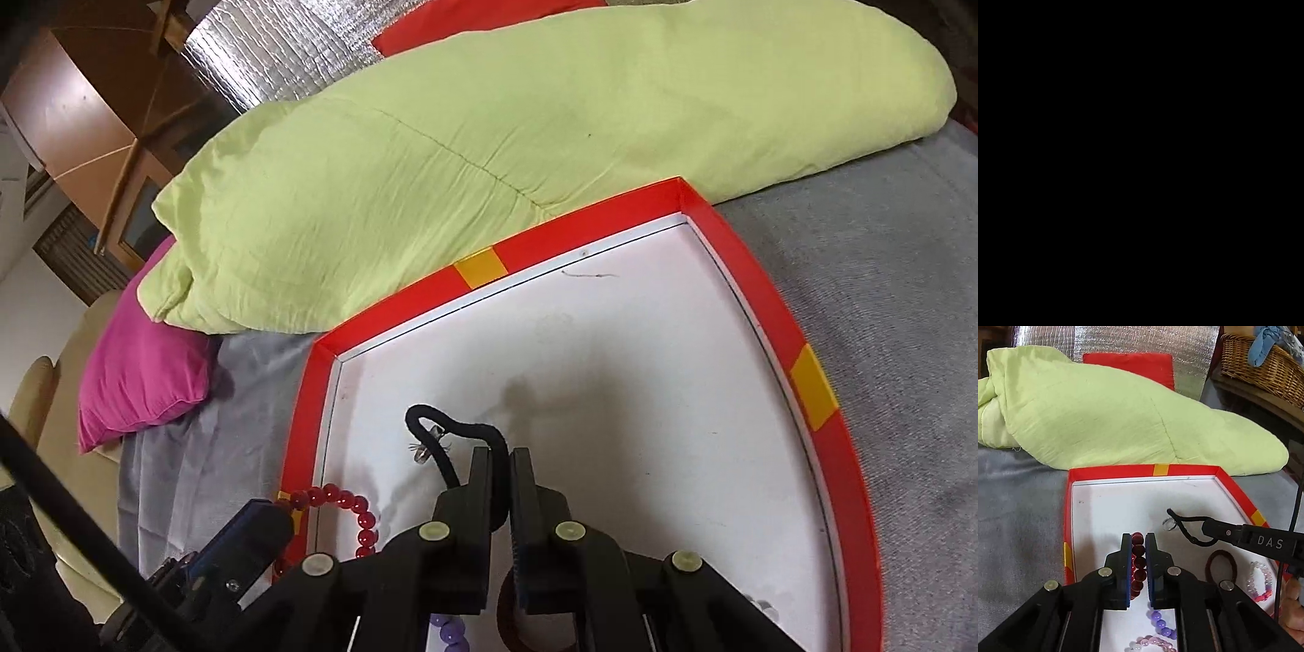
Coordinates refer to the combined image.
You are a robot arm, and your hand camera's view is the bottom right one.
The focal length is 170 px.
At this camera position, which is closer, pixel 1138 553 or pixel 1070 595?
pixel 1070 595

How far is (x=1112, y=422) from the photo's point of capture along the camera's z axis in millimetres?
242

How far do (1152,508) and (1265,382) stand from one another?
2.234 ft

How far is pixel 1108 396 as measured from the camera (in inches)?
8.94

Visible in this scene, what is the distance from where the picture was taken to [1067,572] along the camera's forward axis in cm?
12.7

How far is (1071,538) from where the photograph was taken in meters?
0.169

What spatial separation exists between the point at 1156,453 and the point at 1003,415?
0.254 m

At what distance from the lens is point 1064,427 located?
0.218m

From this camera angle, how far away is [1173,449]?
0.966 feet

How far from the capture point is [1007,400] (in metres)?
0.170

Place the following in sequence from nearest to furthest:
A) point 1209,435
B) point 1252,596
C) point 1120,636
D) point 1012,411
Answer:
1. point 1120,636
2. point 1252,596
3. point 1012,411
4. point 1209,435

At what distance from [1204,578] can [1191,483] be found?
166 millimetres

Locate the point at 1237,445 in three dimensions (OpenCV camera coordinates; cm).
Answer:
(20.5, -9.5, 32.2)

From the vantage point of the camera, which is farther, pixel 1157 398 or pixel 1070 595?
pixel 1157 398

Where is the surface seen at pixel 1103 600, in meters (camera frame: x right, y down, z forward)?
(-0.017, 0.051, 0.066)

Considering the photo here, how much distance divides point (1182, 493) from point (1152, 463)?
2.84 inches

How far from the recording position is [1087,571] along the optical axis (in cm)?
15.3

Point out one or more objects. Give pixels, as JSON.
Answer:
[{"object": "brown hair band", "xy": [1222, 568]}, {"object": "silver foil panel", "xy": [1135, 337]}, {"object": "dark red bead bracelet", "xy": [1138, 565]}, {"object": "clear-and-pink bead bracelet", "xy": [1260, 579]}, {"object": "pink bead bracelet", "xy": [1150, 650]}, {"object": "wicker basket", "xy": [1268, 368]}]
